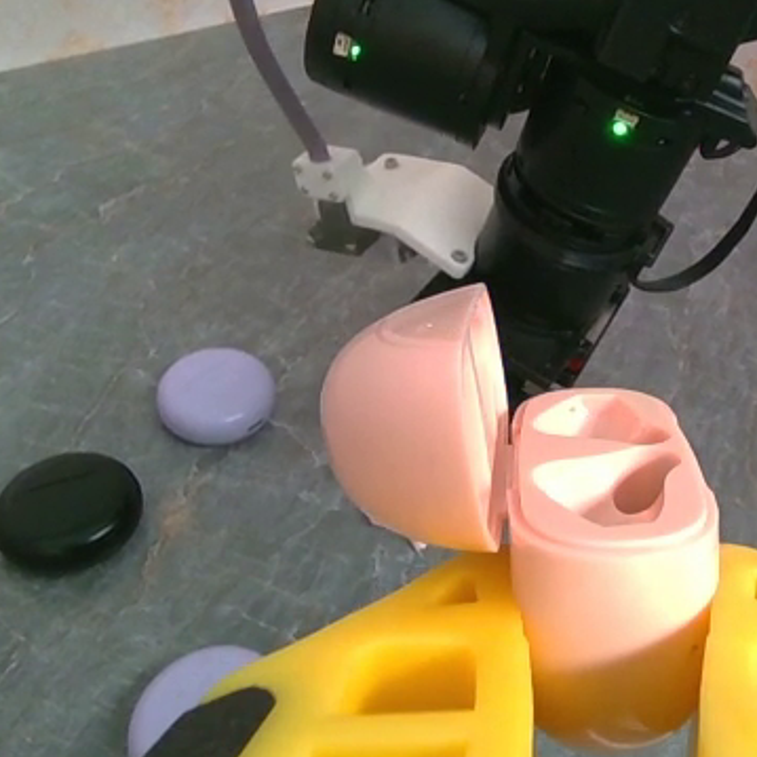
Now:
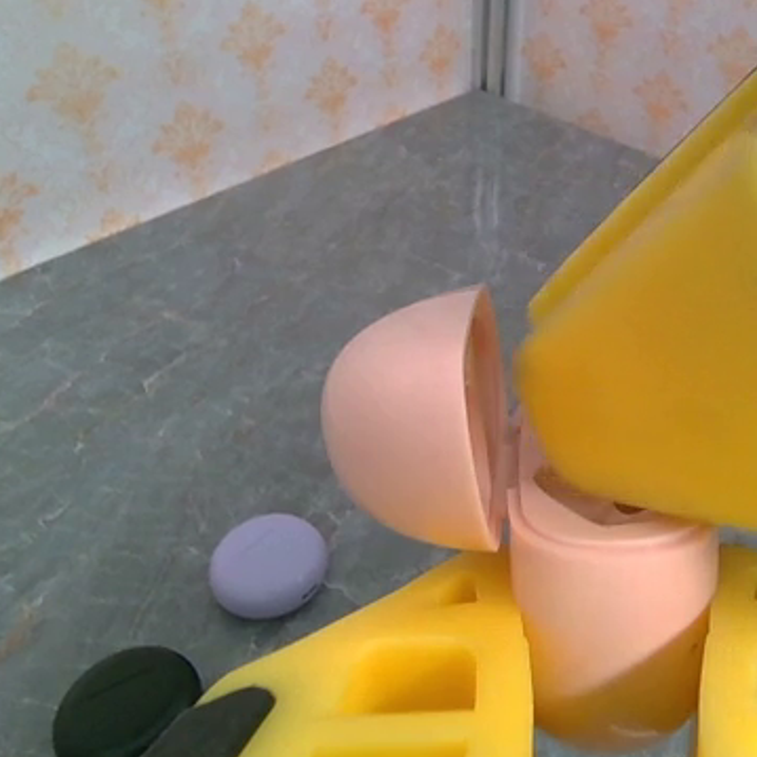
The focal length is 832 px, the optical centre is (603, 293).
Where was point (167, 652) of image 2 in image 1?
[110, 460]
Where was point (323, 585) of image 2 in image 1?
[268, 422]
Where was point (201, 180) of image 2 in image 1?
[172, 16]
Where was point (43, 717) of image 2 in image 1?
out of view
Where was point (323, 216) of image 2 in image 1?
[297, 72]
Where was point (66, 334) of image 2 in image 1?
[19, 147]
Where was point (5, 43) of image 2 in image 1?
out of view
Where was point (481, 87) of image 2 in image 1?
out of view
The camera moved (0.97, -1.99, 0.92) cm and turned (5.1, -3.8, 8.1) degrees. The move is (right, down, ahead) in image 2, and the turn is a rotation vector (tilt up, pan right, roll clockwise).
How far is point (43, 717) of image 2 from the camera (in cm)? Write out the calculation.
Match in image 1: out of view, so can't triangulate
Depth by eye ≈ 31.8 cm
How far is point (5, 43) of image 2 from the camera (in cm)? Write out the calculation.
Match in image 1: out of view, so can't triangulate
Depth by eye ≈ 50.3 cm
